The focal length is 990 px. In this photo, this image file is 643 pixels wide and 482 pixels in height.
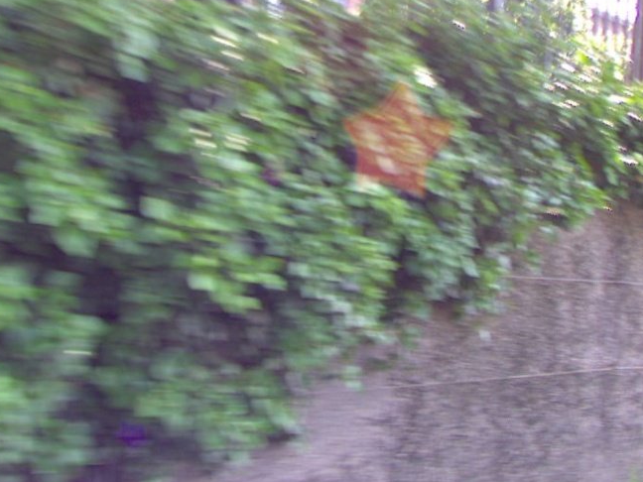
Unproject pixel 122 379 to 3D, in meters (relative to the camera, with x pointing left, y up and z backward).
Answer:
(0.64, -0.43, -3.10)

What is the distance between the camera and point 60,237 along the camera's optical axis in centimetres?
265

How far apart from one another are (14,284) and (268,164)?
972mm

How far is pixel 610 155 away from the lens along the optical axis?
5.36 metres

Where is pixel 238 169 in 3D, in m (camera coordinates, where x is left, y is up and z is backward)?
(0.27, 0.22, -3.12)

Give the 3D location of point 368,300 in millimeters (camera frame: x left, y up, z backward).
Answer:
(-159, -204, -3567)

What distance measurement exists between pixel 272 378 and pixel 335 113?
1.01 meters

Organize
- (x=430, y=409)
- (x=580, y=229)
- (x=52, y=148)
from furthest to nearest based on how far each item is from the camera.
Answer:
(x=580, y=229)
(x=430, y=409)
(x=52, y=148)

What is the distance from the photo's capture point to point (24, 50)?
8.96ft

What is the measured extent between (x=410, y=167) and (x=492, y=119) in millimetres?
653

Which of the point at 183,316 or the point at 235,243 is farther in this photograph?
the point at 183,316

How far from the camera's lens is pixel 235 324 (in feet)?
12.0

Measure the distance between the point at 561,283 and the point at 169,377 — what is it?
3.10 metres

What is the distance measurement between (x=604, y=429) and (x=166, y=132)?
3.86 m

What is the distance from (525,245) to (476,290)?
0.37m

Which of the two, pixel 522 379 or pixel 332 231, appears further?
pixel 522 379

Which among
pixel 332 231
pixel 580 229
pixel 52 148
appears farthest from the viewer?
pixel 580 229

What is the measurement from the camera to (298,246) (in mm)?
3215

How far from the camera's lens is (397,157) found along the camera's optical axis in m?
3.86

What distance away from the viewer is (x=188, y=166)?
10.1 feet

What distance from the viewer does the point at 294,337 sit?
3324mm

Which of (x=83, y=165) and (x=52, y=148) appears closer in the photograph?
(x=52, y=148)

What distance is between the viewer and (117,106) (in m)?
3.20
